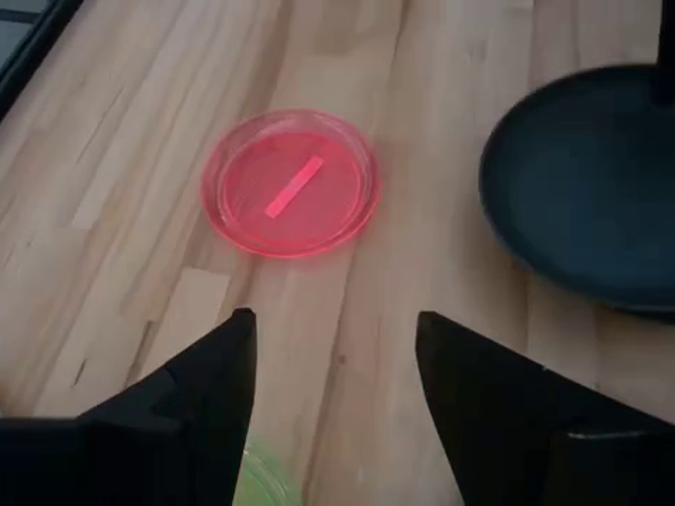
The pink plate measures 157 mm across.
The pink plate lies at roughly 405 mm from the camera.
